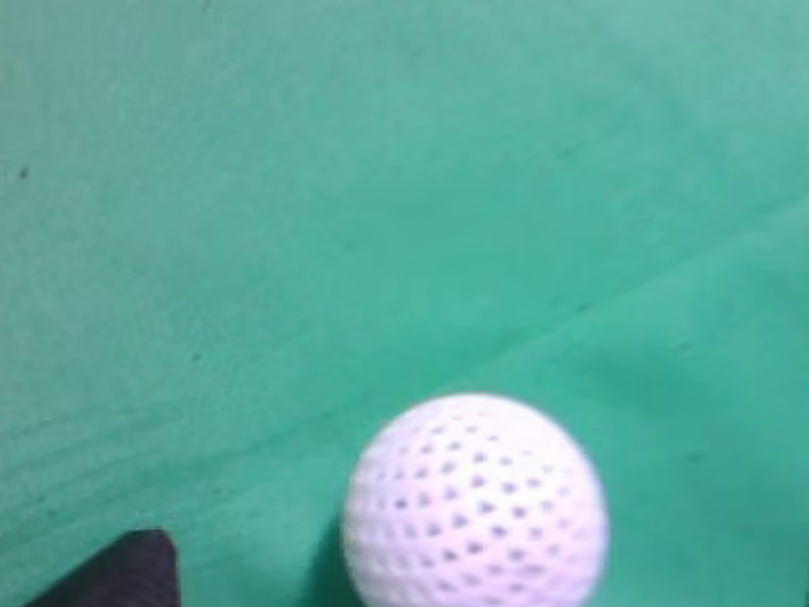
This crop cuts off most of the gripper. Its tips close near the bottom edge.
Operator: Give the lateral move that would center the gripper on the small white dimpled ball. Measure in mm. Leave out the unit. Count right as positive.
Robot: -3
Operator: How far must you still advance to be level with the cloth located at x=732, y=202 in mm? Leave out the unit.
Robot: 68
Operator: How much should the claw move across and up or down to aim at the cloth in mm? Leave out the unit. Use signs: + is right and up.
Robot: 43, 39
